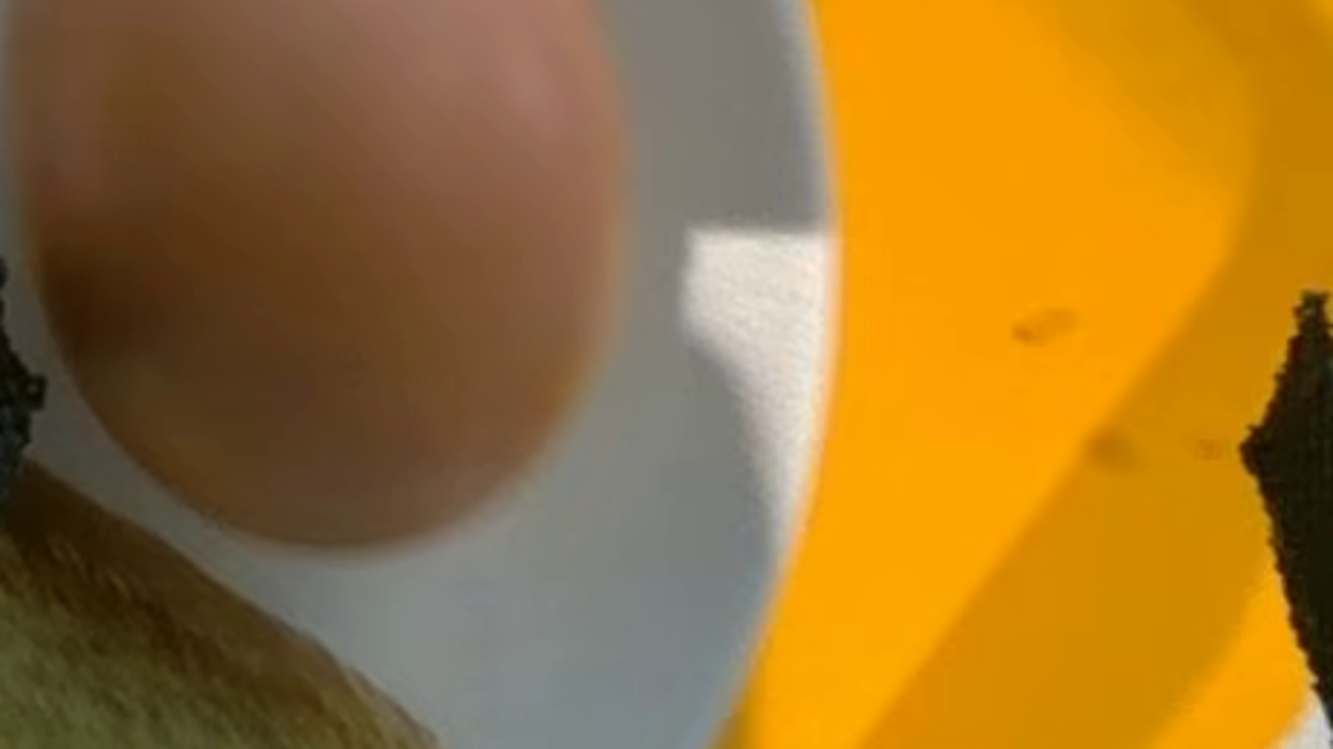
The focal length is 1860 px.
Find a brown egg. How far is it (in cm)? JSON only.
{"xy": [305, 47], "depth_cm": 12.9}
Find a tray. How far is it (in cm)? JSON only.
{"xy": [1114, 53], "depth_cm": 20.9}
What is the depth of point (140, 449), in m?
0.147
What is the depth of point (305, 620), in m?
0.164
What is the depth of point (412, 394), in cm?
14.5
